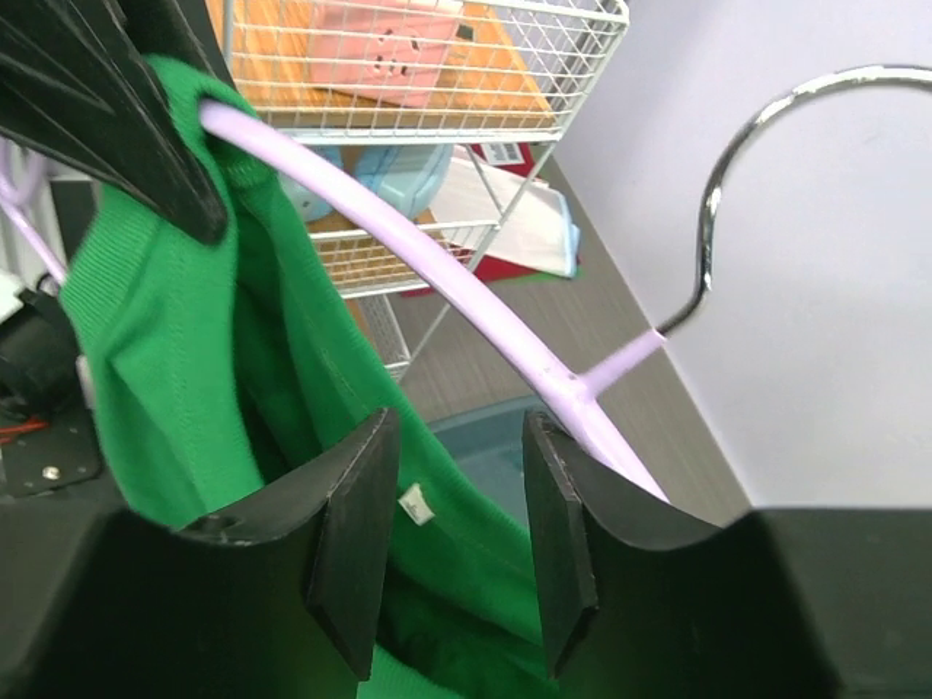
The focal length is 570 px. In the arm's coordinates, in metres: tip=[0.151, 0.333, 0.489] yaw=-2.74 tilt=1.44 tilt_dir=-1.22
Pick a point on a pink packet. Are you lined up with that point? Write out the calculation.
Pink packet: at (382, 32)
Spot straight below the gripper: (457, 417)
Error right in the picture ≈ -0.033 m
Error up in the picture ≈ 0.188 m
Picture right, in the arm's axes = (cos(yaw), sin(yaw)) = (cos(-2.74), sin(-2.74)) = (-0.920, -0.391)
Picture up, in the arm's axes = (-sin(yaw), cos(yaw)) = (0.391, -0.920)
Move = error right · picture right + error up · picture up = -0.033 · (-0.920, -0.391) + 0.188 · (0.391, -0.920) = (0.104, -0.160) m
Target = tip + move = (0.151, 0.333) + (0.104, -0.160) = (0.255, 0.173) m
Length of the move = √(0.104² + (-0.160)²) = 0.191 m
Lined up (within 0.02 m)? 0.191 ≥ 0.02, so no
